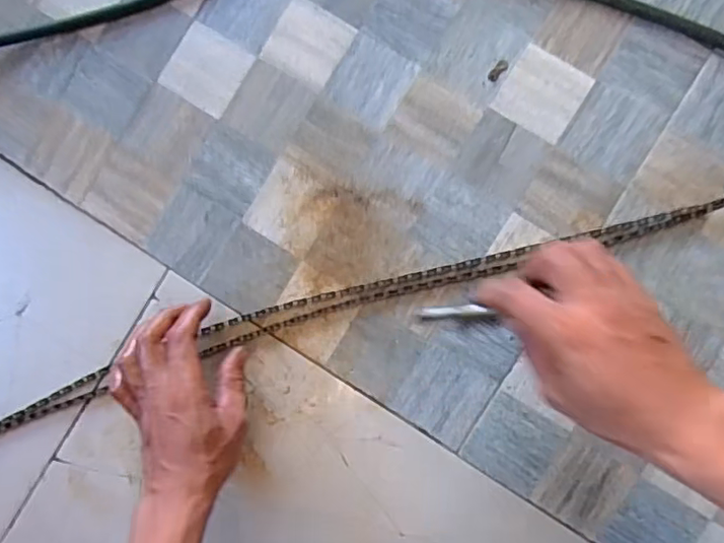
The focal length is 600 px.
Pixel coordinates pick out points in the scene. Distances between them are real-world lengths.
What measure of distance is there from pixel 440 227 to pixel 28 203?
37.0 cm

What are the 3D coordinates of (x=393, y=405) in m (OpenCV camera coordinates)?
(0.027, 0.115, 0.515)

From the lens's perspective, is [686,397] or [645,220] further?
[645,220]

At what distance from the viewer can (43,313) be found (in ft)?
1.759

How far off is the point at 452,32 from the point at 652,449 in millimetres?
366

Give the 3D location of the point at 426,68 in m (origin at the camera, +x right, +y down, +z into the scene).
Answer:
(0.055, -0.174, 0.528)

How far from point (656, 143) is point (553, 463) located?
11.04 inches

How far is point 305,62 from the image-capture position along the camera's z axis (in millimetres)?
531

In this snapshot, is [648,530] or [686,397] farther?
[648,530]

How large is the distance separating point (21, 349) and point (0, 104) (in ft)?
0.738

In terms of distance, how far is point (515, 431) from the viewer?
0.510 metres

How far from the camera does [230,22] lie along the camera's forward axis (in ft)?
1.755

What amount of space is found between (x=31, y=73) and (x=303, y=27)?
0.250 meters

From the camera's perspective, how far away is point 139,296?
0.524m

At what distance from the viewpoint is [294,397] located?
51.9 cm

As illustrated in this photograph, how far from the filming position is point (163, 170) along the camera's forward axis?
530 millimetres

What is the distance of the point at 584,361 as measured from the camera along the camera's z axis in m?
0.353

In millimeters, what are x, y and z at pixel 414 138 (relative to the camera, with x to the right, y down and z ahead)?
(44, -114, 525)

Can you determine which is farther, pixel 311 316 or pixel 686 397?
pixel 311 316

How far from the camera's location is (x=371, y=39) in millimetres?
531

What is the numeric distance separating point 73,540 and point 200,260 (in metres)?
0.276
